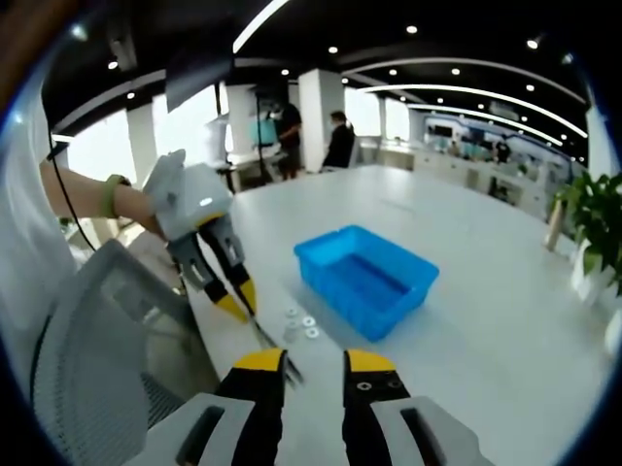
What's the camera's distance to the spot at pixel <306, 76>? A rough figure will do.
10 ft.
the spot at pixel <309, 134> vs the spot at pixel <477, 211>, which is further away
The spot at pixel <309, 134>.
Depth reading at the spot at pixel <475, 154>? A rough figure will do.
11 ft.
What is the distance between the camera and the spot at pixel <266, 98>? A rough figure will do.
5 ft.
